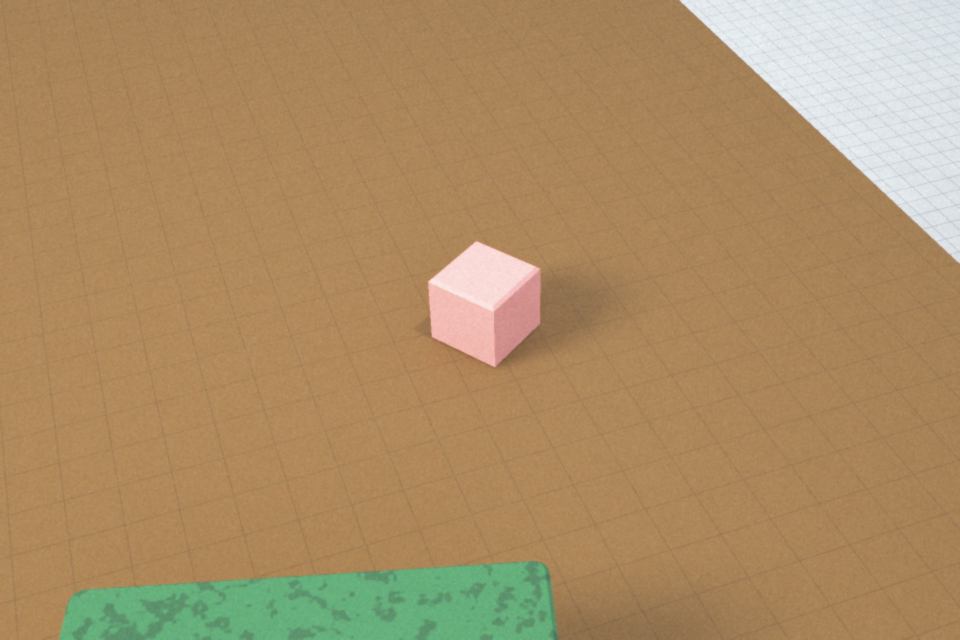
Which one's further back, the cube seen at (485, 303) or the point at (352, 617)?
cube seen at (485, 303)
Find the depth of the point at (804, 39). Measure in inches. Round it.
94
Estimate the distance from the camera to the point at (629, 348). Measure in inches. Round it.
15
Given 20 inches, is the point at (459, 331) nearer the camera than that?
yes
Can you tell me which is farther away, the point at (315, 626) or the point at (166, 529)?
point at (166, 529)
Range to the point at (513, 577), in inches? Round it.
10
